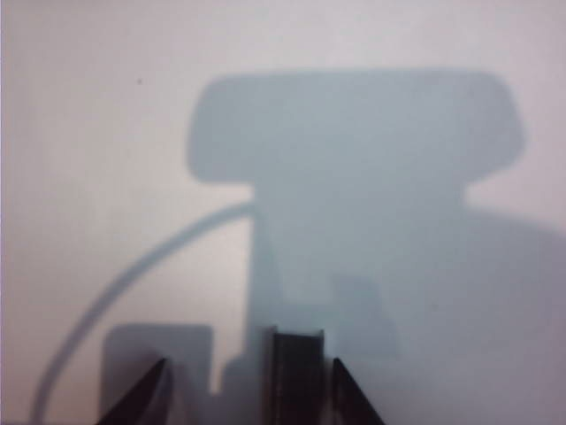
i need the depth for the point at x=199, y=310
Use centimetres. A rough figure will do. approximately 11 centimetres
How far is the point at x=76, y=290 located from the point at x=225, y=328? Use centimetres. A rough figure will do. approximately 4 centimetres
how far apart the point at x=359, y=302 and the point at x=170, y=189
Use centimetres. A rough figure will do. approximately 6 centimetres
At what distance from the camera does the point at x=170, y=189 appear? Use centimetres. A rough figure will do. approximately 11 centimetres
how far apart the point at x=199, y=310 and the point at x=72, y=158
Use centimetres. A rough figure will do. approximately 5 centimetres
